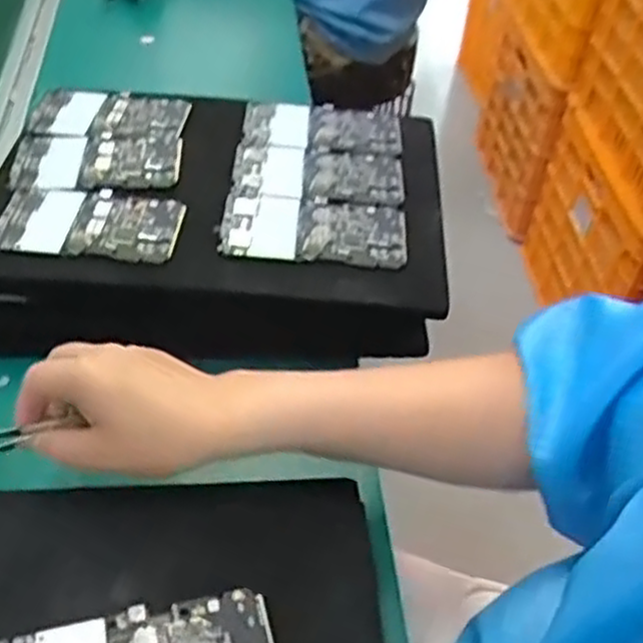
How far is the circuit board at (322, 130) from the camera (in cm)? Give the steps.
Edge pixels: (243, 123), (400, 134)
Actual span ≈ 13.5 cm
Span in the image = √((400 − 243)² + (134 − 123)²) = 157 px
Focal length ≈ 760 px
Distance from the camera = focal length × actual span ÷ span in the image = 760 × 13.5 ÷ 157 = 65.4 cm
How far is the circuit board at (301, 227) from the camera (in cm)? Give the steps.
Edge pixels: (220, 224), (406, 240)
Actual span ≈ 13.7 cm
Span in the image = √((406 − 220)² + (240 − 224)²) = 187 px
Distance from the camera = focal length × actual span ÷ span in the image = 760 × 13.7 ÷ 187 = 55.7 cm
